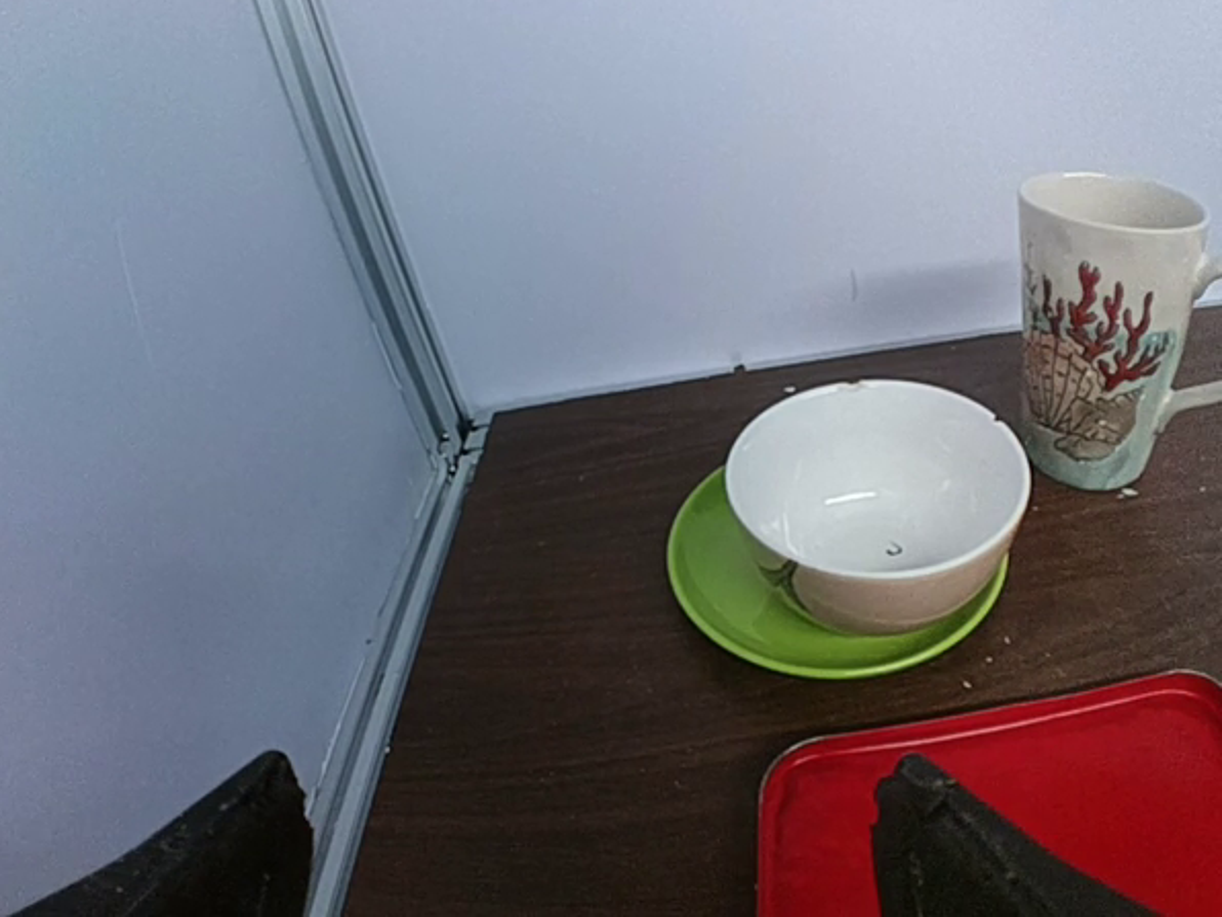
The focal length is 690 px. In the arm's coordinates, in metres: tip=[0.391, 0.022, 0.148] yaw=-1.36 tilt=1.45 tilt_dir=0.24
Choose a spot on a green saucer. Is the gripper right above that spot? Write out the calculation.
Green saucer: pixel (732, 604)
Going straight down, the gripper lands: below the picture
Error right in the picture ≈ 0.034 m
Error up in the picture ≈ 0.152 m
Picture right, in the arm's axes = (cos(yaw), sin(yaw)) = (cos(-1.36), sin(-1.36)) = (0.209, -0.978)
Picture up, in the arm's axes = (-sin(yaw), cos(yaw)) = (0.978, 0.209)
Move = error right × picture right + error up × picture up = 0.034 × (0.209, -0.978) + 0.152 × (0.978, 0.209) = (0.156, -0.001) m
New position = tip + move = (0.391, 0.022) + (0.156, -0.001) = (0.547, 0.021) m
Distance to move = √(0.156² + (-0.001)²) = 0.156 m
Lined up (within 0.02 m)? 0.156 ≥ 0.02, so no
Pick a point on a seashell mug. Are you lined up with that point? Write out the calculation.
Seashell mug: pixel (1120, 269)
Going straight down, the gripper lands: below the picture
Error right in the picture ≈ 0.218 m
Error up in the picture ≈ 0.167 m
Picture right, in the arm's axes = (cos(yaw), sin(yaw)) = (cos(-1.36), sin(-1.36)) = (0.209, -0.978)
Picture up, in the arm's axes = (-sin(yaw), cos(yaw)) = (0.978, 0.209)
Move = error right × picture right + error up × picture up = 0.218 × (0.209, -0.978) + 0.167 × (0.978, 0.209) = (0.209, -0.178) m
New position = tip + move = (0.391, 0.022) + (0.209, -0.178) = (0.600, -0.156) m
Distance to move = √(0.209² + (-0.178)²) = 0.275 m
Lined up (within 0.02 m)? 0.275 ≥ 0.02, so no
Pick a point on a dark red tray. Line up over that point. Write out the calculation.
Dark red tray: pixel (1106, 774)
Going straight down, the gripper lands: below the picture
Error right in the picture ≈ 0.153 m
Error up in the picture ≈ 0.038 m
Picture right, in the arm's axes = (cos(yaw), sin(yaw)) = (cos(-1.36), sin(-1.36)) = (0.209, -0.978)
Picture up, in the arm's axes = (-sin(yaw), cos(yaw)) = (0.978, 0.209)
Move = error right × picture right + error up × picture up = 0.153 × (0.209, -0.978) + 0.038 × (0.978, 0.209) = (0.069, -0.142) m
New position = tip + move = (0.391, 0.022) + (0.069, -0.142) = (0.460, -0.120) m
Distance to move = √(0.069² + (-0.142)²) = 0.158 m
Lined up already (within 0.02 m)? 0.158 ≥ 0.02, so no
